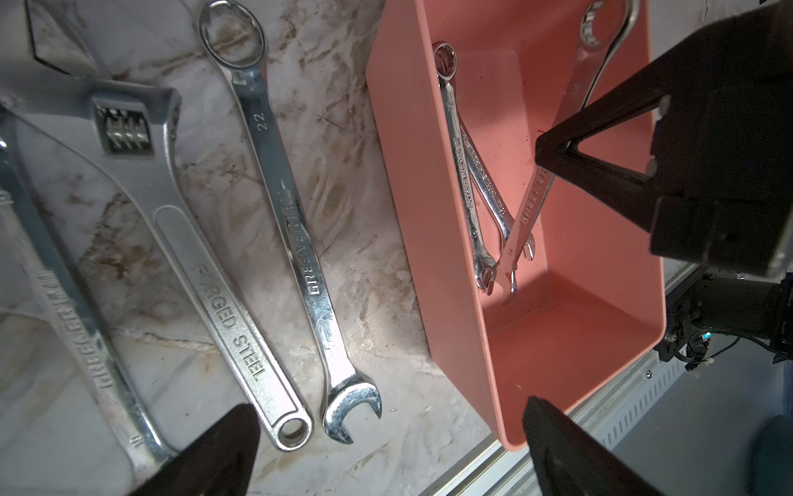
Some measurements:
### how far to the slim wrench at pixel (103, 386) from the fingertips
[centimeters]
15.8 cm

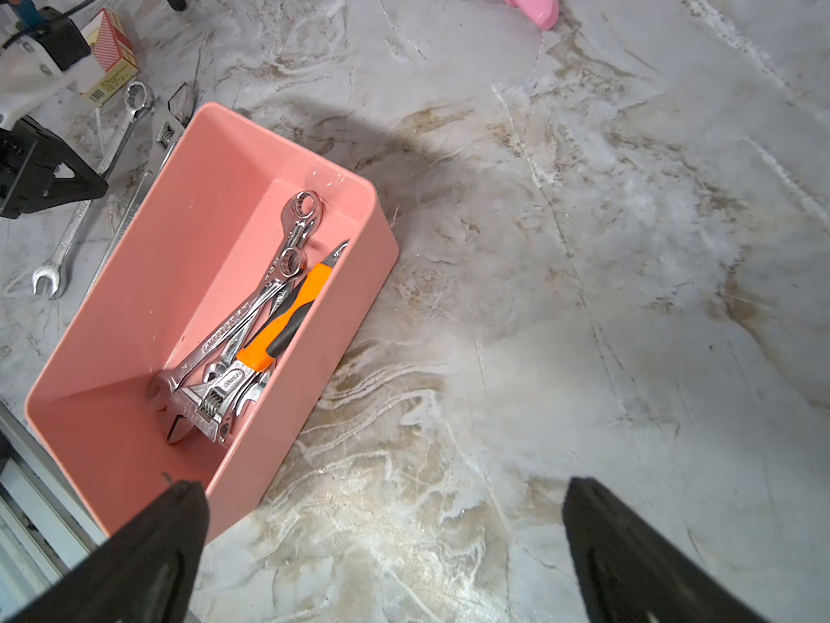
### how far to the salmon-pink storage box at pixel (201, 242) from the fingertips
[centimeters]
26.8 cm

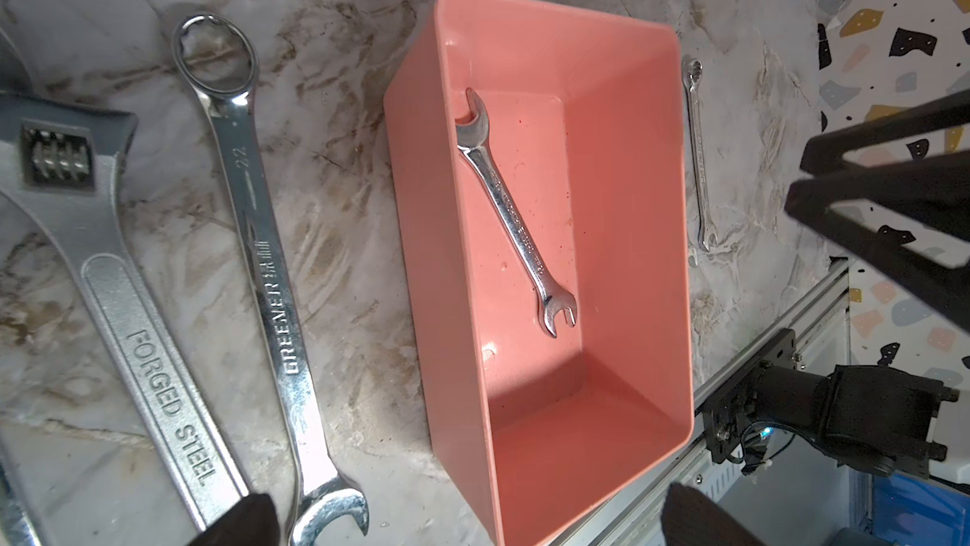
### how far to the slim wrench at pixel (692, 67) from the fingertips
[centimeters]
42.1 cm

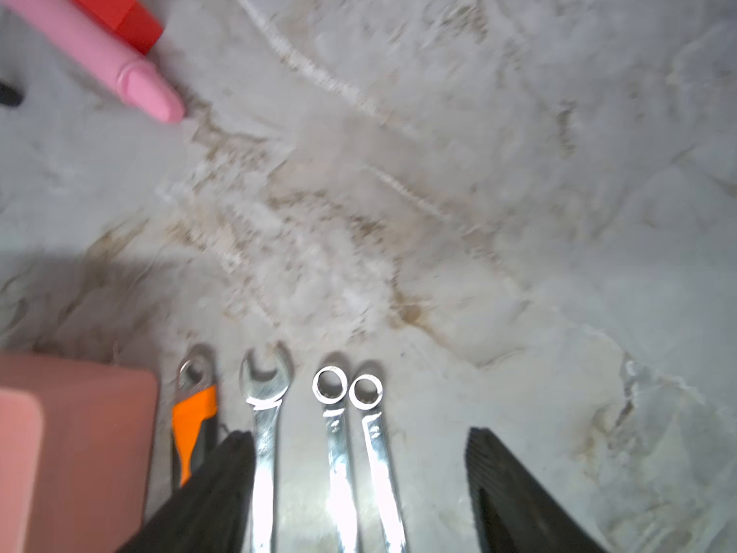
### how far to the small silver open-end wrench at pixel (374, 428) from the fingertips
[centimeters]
12.5 cm

